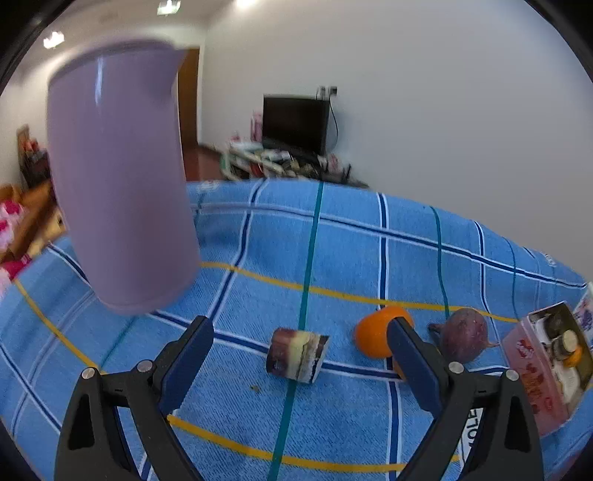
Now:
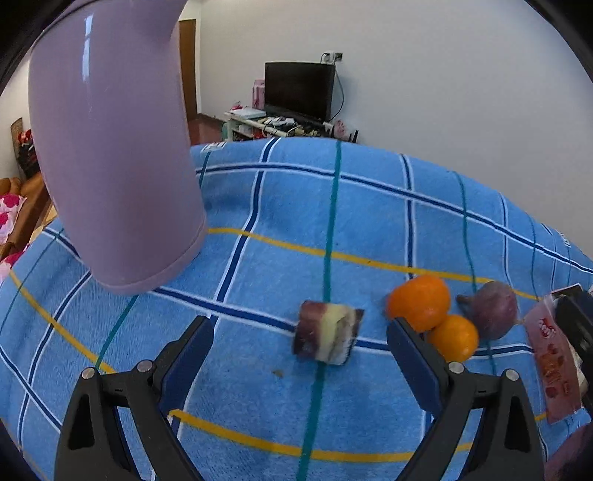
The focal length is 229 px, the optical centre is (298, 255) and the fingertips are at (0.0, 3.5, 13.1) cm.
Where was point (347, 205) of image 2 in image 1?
[324, 244]
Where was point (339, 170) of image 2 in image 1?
[318, 212]
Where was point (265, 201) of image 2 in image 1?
[252, 240]
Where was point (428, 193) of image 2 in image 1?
[402, 230]
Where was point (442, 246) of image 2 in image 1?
[415, 279]
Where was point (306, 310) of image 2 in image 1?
[278, 335]
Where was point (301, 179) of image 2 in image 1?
[284, 220]
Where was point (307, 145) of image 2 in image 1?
[291, 188]
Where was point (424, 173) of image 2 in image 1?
[400, 211]
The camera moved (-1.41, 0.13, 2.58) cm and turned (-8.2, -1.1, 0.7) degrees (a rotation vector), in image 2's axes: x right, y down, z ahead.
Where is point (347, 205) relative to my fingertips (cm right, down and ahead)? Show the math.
Same point in image 1: (324, 244)
Lens distortion: too large to triangulate
Depth ≈ 20.7 cm
Right of the camera ≈ 4.5 cm
Down from the camera ≈ -4.7 cm
From the fingertips = (right, down, depth) - fingertips = (4.5, -4.7, 20.7) - (0.0, 3.5, 13.1) = (4.5, -8.2, 7.6) cm
If I closed now, would that point be between the fingertips? no
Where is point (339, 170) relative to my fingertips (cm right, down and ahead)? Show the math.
Same point in image 1: (318, 212)
Lens distortion: too large to triangulate
Depth ≈ 21.6 cm
Right of the camera ≈ 4.1 cm
Down from the camera ≈ -8.5 cm
From the fingertips = (right, down, depth) - fingertips = (4.1, -8.5, 21.6) - (0.0, 3.5, 13.1) = (4.1, -12.0, 8.5) cm
If I closed now, would that point be between the fingertips? no
